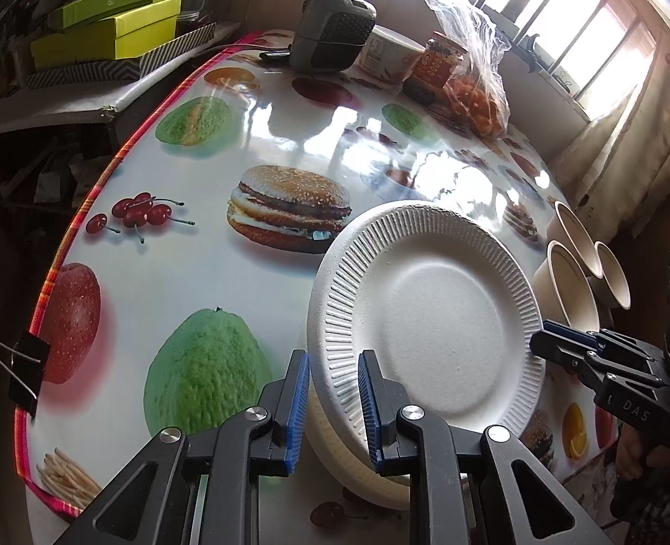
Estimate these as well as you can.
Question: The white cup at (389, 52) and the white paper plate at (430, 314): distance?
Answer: Close to 17.5 inches.

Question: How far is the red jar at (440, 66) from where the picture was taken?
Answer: Looks like 13.6 inches.

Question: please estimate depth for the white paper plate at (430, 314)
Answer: Maybe 6.3 inches.

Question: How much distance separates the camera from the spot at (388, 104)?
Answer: Somewhere near 14.1 inches.

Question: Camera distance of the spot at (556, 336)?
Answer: It's roughly 5.7 inches from the lens.

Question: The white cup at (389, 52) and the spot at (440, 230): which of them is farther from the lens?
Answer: the white cup at (389, 52)

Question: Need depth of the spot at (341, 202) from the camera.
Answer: About 8.8 inches from the camera.

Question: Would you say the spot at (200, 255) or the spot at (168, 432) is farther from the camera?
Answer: It's the spot at (200, 255).

